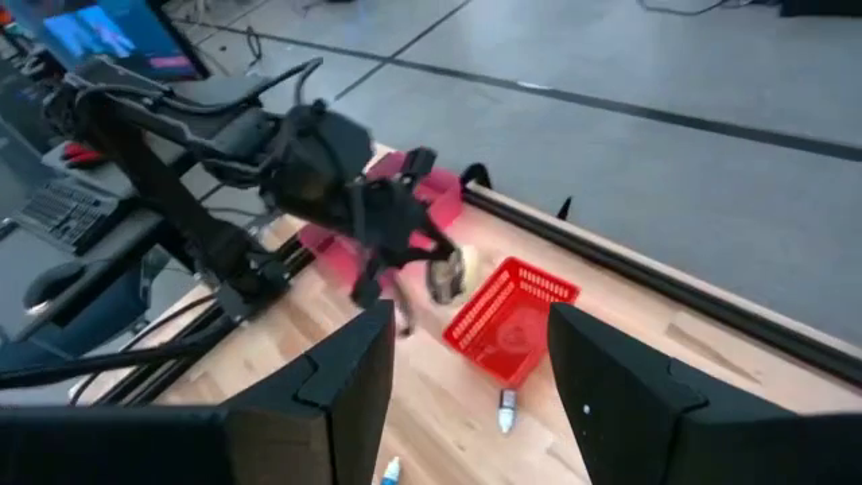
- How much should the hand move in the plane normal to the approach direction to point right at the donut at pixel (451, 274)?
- 1.2 centimeters right, then 15.6 centimeters down
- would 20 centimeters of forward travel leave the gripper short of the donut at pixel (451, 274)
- Yes
